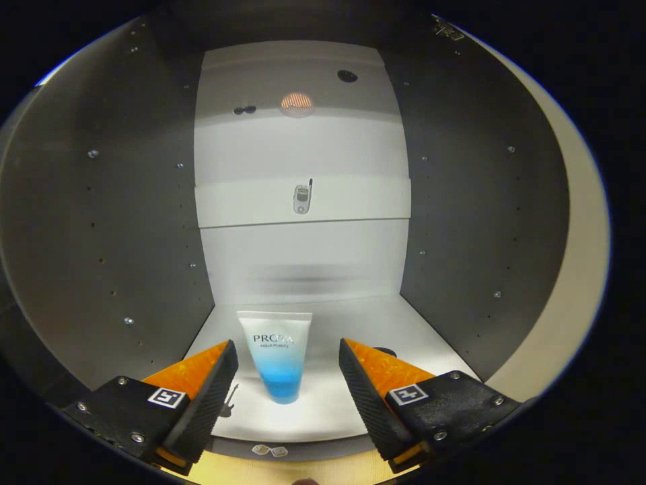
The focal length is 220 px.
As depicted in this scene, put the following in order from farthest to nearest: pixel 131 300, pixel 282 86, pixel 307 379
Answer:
pixel 282 86, pixel 307 379, pixel 131 300

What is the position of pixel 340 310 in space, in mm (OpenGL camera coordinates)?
(30, -125, -342)

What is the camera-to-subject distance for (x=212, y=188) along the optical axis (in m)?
0.293

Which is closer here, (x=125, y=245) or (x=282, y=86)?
(x=125, y=245)

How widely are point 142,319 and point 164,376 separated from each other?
0.113 metres

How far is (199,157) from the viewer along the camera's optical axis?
0.917ft

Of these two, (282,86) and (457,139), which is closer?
(457,139)

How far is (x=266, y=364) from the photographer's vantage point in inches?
5.31

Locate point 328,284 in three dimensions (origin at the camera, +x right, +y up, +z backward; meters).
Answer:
(0.009, -0.079, -0.359)

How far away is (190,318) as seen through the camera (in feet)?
0.791

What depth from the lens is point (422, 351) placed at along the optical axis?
23.3 centimetres

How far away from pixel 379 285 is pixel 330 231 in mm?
143

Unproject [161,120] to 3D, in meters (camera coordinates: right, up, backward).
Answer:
(-0.183, 0.174, -0.171)

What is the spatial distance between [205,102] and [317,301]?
440 mm

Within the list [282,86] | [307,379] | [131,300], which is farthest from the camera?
[282,86]

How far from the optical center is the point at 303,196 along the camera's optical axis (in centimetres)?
31.7

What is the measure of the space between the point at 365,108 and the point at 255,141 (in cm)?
19.5

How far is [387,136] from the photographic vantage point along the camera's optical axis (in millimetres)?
315

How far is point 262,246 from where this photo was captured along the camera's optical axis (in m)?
0.327

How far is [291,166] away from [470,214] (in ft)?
0.826

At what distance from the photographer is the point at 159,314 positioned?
0.172m

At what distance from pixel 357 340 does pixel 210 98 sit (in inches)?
19.18

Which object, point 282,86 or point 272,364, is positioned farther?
point 282,86
